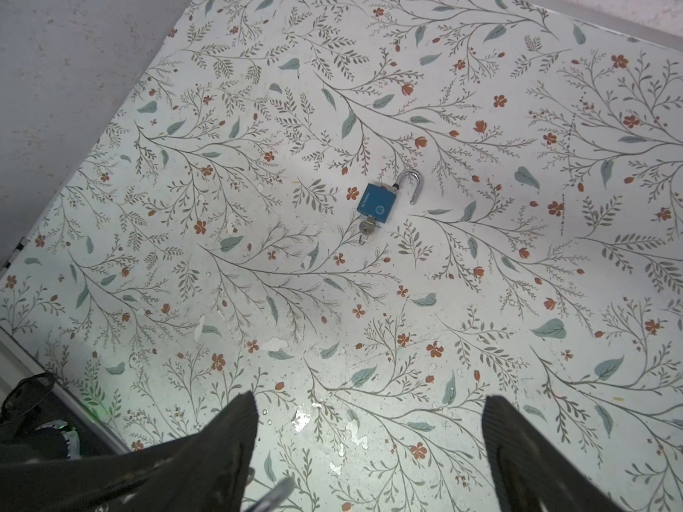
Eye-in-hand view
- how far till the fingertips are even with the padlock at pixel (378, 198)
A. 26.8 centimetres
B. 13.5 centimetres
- A
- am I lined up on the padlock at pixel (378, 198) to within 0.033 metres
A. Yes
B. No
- A
